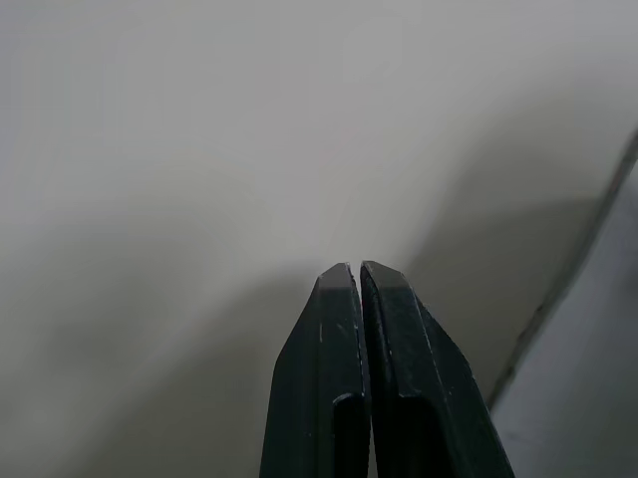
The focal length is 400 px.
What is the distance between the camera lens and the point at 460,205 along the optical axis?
4.96 inches

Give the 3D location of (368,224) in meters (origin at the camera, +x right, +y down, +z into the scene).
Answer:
(0.016, -0.005, 0.127)

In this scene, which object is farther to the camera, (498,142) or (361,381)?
(498,142)

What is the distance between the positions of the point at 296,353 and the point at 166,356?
65 millimetres

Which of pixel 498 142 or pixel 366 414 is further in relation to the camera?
pixel 498 142

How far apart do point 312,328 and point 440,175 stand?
8.3 centimetres

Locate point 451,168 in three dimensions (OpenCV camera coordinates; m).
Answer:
(0.045, -0.025, 0.132)

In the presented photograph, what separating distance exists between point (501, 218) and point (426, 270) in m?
0.030

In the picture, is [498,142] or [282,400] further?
[498,142]

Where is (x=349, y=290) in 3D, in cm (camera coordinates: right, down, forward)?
(0.6, 1.0, 7.8)

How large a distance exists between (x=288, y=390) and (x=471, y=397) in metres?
0.028

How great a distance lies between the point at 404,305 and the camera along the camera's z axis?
7.2 cm

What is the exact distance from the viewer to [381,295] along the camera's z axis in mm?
75

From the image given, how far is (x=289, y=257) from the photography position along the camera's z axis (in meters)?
0.124

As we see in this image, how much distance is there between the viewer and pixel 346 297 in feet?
0.248

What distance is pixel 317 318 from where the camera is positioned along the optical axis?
71 millimetres

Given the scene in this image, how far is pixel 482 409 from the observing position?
57 mm

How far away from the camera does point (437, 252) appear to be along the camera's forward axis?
119 mm

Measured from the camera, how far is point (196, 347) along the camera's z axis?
11.5 cm

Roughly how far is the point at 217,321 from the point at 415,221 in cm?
6.8

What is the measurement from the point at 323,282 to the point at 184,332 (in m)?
0.058
